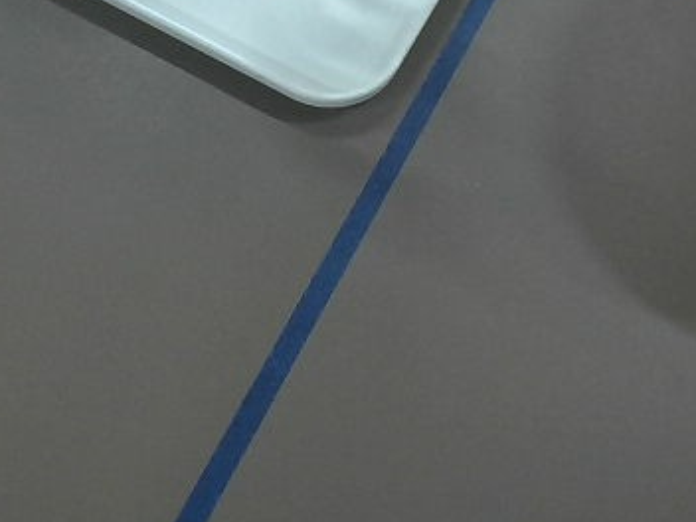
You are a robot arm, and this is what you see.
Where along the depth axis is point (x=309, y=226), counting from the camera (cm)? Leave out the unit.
37.0
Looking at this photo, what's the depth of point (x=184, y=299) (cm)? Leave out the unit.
35.8
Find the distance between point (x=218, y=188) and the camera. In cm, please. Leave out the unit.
37.3
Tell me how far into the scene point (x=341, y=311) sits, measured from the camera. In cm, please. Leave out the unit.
36.0
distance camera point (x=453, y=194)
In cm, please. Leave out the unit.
37.8
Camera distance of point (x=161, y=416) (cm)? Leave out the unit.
34.4
